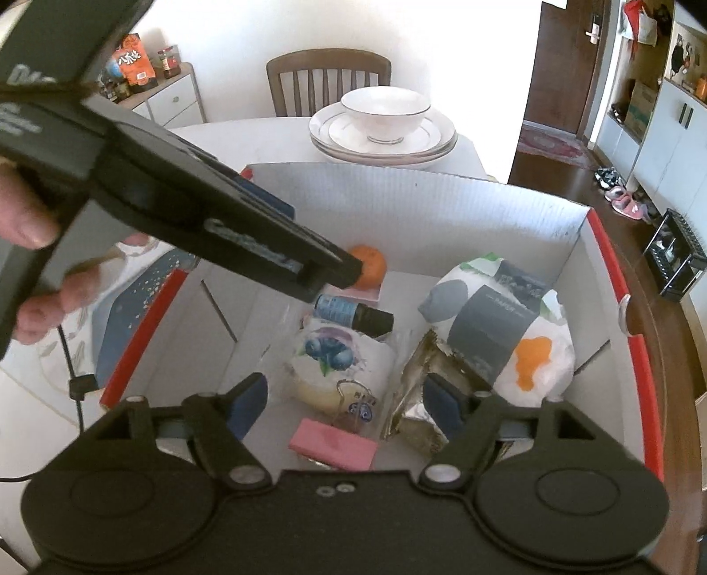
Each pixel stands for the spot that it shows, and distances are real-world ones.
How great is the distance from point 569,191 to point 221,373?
220.6cm

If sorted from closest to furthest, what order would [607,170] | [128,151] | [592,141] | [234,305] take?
[128,151], [234,305], [607,170], [592,141]

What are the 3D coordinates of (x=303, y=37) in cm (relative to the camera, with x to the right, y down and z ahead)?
(-17.2, -89.3, 91.8)

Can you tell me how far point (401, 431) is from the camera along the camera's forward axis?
18.0 centimetres

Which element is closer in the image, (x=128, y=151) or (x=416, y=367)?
(x=128, y=151)

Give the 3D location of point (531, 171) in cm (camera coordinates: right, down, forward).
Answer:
(116.5, -76.6, 184.7)

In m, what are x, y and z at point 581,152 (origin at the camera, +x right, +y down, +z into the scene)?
(1.873, -1.132, 2.077)

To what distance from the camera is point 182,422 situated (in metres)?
0.071

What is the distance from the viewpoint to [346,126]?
442 mm

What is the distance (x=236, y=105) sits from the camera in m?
1.171

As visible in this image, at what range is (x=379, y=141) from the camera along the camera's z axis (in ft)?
1.340

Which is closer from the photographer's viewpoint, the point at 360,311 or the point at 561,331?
the point at 561,331

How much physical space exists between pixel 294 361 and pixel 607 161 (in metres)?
2.901

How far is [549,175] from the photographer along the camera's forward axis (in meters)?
1.827

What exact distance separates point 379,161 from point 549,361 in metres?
0.285

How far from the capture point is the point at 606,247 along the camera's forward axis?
17.9 centimetres

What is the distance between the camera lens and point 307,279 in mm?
116

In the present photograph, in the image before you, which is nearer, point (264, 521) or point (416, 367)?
point (264, 521)

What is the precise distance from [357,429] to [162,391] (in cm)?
12.3

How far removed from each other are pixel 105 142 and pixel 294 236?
0.221ft

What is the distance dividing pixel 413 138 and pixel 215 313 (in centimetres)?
33.6

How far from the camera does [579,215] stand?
0.689 feet

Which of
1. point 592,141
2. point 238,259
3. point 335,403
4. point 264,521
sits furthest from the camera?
point 592,141
